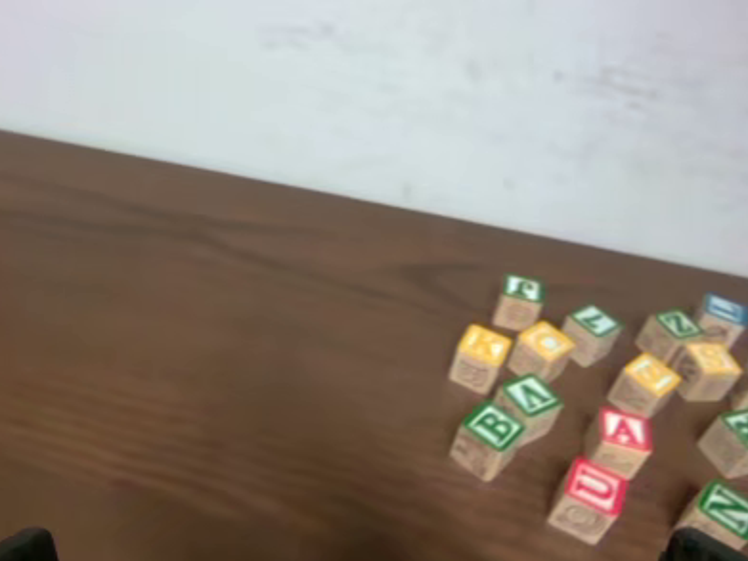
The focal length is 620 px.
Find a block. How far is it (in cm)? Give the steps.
Position in the image: (590, 496)
Edges: (571, 535), (604, 470)
Apparent size = sqrt((604 - 571)^2 + (535 - 470)^2) = 73 px
Physical size: about 4.1 cm
Distance = focal length * physical size / apparent size = 620 * 4.1 / 73 = 34.8 cm
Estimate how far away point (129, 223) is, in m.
0.530
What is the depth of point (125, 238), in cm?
51.4
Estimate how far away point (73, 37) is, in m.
0.549
